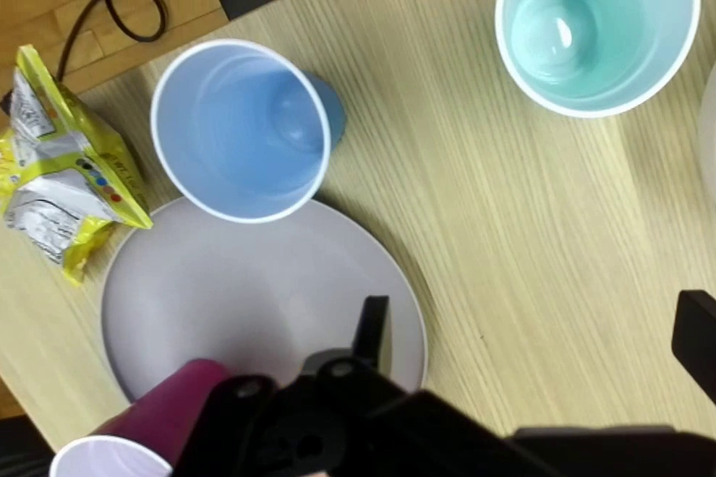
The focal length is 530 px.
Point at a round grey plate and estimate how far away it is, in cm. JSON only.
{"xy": [234, 293], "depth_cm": 42.6}
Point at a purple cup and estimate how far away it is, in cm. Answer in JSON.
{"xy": [112, 467], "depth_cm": 37.3}
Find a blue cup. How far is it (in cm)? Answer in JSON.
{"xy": [246, 118], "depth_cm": 35.0}
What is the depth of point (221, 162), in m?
0.313
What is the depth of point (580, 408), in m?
0.445
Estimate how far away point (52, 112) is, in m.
0.331
